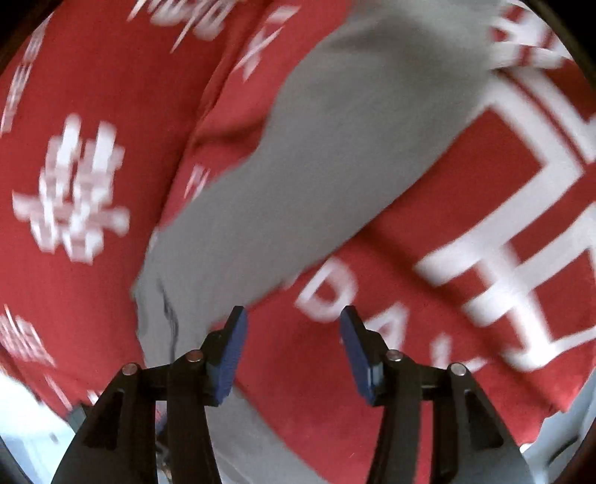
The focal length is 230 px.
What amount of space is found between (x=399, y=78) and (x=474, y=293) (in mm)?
117

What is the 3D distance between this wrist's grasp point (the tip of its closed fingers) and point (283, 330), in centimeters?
1.6

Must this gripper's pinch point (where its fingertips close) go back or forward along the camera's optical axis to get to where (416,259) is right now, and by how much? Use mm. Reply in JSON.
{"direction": "back", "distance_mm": 31}

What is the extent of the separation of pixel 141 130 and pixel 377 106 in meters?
0.267

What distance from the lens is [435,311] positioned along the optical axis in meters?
0.093

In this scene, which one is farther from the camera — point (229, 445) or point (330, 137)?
point (229, 445)

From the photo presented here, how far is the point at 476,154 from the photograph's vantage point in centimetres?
7.5

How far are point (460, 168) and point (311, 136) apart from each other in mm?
94

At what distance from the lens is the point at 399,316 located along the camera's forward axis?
0.102 m

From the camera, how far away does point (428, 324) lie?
94 millimetres

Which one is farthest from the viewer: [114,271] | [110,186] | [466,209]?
[114,271]

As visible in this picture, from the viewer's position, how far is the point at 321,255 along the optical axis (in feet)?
0.432

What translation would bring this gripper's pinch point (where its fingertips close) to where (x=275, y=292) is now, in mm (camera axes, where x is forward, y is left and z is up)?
(17, 12, 11)

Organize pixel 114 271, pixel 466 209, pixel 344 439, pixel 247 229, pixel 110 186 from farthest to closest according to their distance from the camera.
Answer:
pixel 114 271, pixel 110 186, pixel 247 229, pixel 344 439, pixel 466 209

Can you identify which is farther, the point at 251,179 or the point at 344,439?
the point at 251,179

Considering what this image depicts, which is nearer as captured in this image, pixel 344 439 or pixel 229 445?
pixel 344 439

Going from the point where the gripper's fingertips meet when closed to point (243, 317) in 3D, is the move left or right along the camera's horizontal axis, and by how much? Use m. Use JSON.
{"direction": "left", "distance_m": 0.025}

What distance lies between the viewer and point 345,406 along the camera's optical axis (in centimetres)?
10.9

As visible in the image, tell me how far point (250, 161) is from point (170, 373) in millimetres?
158

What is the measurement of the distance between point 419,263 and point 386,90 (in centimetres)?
9.5

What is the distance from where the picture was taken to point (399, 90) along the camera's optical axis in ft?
0.298

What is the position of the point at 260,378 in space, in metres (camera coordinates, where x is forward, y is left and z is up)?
(0.146, 0.023, -0.089)

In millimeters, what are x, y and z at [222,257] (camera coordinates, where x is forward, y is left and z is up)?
(179, 56, -4)

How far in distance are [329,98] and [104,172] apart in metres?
0.270

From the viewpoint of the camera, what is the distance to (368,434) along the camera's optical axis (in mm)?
100

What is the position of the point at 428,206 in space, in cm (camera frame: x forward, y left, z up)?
(9.4, -6.4, 2.2)

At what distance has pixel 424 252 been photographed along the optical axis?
0.095m
